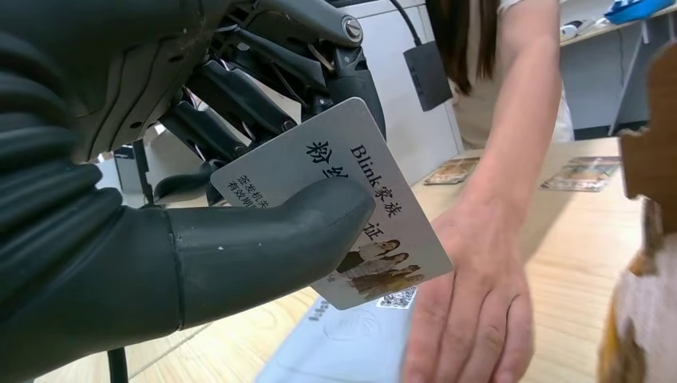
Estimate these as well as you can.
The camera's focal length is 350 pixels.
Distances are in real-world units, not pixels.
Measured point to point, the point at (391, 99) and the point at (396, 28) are 0.095 metres apart.
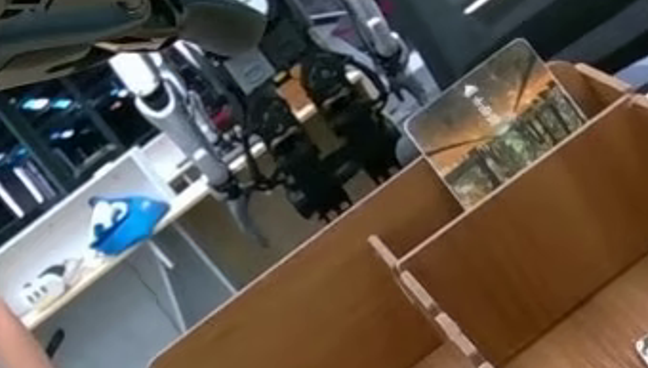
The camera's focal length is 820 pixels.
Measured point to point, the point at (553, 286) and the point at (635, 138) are 0.059 metres apart.
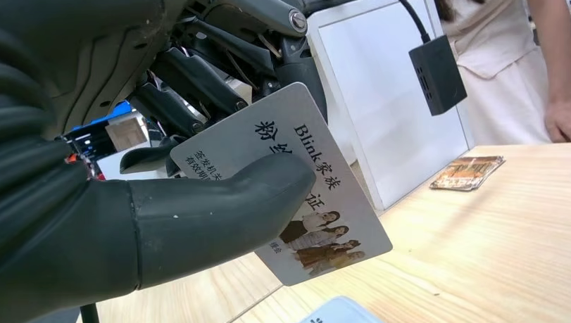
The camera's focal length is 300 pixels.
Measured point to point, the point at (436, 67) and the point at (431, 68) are 0.006 metres apart.
